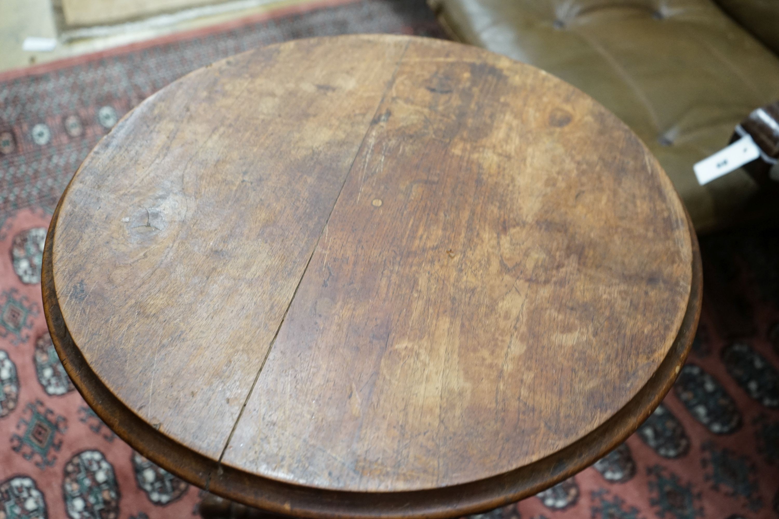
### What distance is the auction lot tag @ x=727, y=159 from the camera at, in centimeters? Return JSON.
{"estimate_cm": 77.2}

